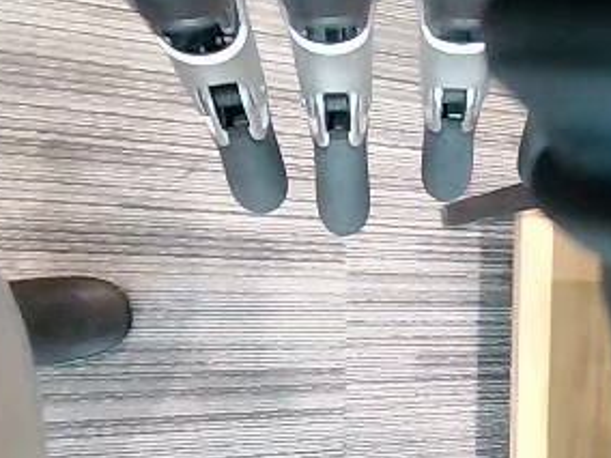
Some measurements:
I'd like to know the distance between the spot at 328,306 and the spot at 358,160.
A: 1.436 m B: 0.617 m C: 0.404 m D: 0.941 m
C
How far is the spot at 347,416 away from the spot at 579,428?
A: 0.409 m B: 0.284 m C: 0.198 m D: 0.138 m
C
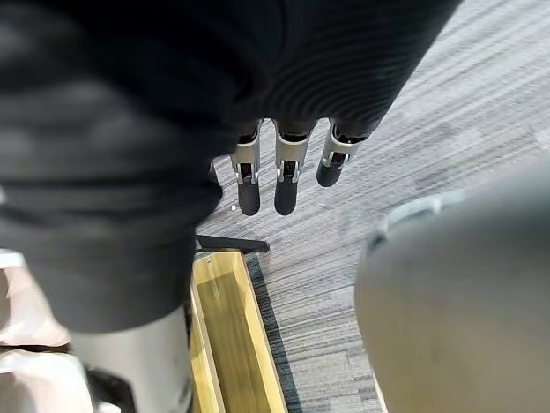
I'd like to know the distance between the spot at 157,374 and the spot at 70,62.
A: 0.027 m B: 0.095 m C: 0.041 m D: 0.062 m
D
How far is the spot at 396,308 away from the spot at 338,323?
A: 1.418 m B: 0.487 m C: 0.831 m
B
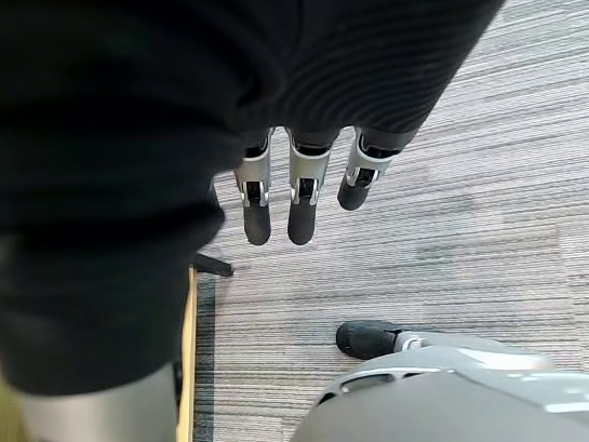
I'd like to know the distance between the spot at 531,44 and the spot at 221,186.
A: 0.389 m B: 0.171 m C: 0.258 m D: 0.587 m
D
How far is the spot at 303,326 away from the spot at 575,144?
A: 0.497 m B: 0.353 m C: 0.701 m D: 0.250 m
A
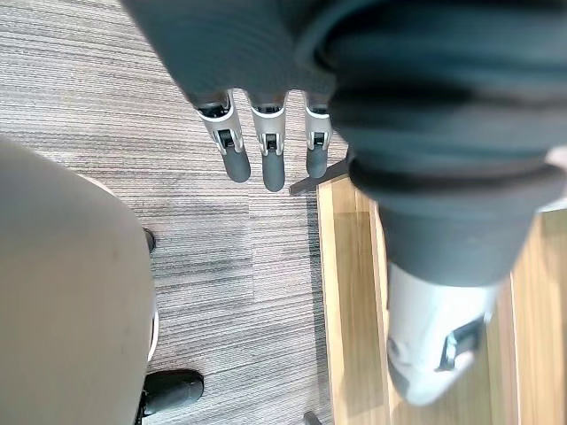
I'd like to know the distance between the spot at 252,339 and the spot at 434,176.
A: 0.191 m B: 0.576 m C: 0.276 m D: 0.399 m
B
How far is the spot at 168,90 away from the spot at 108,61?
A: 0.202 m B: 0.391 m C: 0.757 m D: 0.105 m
D
